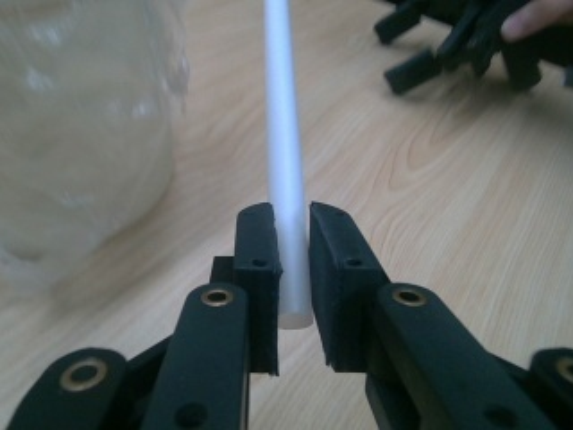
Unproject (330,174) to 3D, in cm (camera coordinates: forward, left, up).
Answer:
(26.4, -2.9, 2.7)

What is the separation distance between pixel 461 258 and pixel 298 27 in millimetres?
295

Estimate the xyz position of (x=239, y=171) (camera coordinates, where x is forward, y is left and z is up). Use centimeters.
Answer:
(25.1, 3.1, 2.9)

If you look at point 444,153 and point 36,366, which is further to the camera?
point 444,153

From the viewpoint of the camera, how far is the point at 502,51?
32.2 centimetres

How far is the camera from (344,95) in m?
0.33

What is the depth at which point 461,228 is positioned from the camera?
0.827 ft

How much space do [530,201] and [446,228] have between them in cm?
7.7

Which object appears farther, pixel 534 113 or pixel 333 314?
pixel 534 113

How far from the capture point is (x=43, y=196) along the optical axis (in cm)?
14.9

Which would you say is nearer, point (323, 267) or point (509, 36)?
point (323, 267)

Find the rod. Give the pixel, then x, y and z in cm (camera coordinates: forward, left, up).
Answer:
(285, 135), at (13.5, 0.1, 2.7)

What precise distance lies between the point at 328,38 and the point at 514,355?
32.8 centimetres

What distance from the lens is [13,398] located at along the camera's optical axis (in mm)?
144

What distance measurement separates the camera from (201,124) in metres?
0.28

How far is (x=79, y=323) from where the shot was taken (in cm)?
16.8

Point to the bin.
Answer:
[22, 126]

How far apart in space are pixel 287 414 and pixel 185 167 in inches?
6.10

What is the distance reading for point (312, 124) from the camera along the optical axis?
299mm
